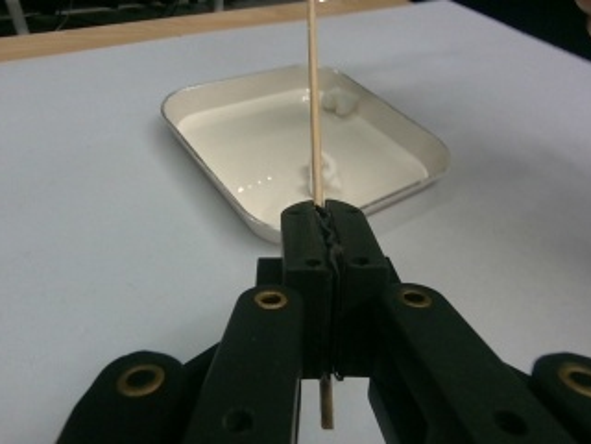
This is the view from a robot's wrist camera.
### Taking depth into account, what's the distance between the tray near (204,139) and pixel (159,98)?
2.5 in.

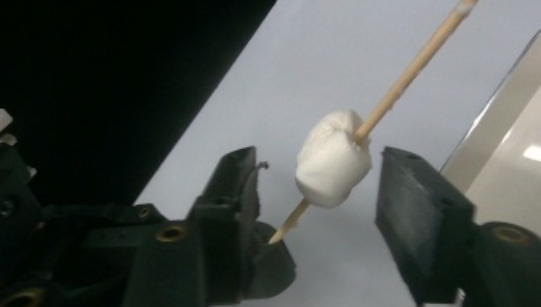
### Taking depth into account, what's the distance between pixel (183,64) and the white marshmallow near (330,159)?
30.4 in.

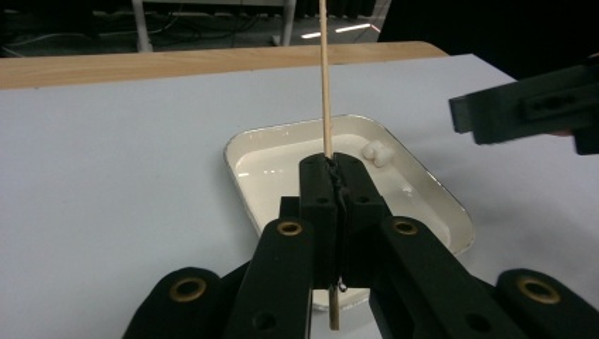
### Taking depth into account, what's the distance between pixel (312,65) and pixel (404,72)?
4.9 in.

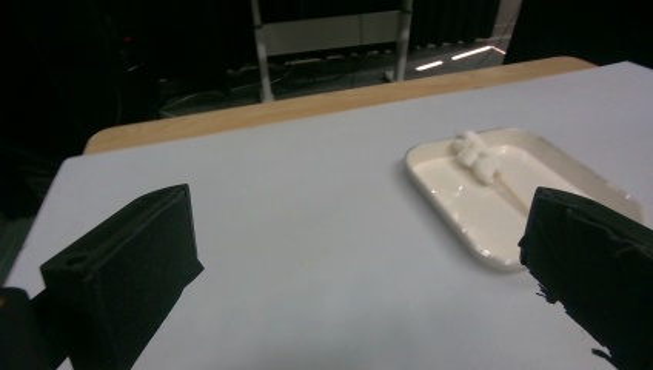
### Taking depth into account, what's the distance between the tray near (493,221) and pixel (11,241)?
55.9 in.

